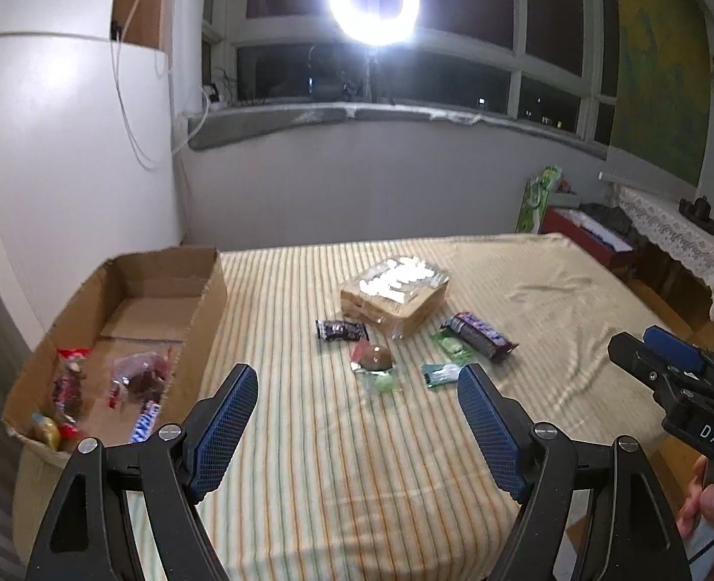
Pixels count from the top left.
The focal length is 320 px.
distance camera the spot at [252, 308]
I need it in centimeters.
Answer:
33.2 cm or so.
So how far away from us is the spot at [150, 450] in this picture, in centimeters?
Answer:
Around 6.1 cm.
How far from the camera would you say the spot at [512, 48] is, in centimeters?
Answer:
Estimated at 124.0 cm.
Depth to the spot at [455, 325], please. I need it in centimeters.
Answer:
Estimated at 30.1 cm.
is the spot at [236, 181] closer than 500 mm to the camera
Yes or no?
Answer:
no
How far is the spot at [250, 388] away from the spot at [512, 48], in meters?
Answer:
They're about 2.038 m apart.
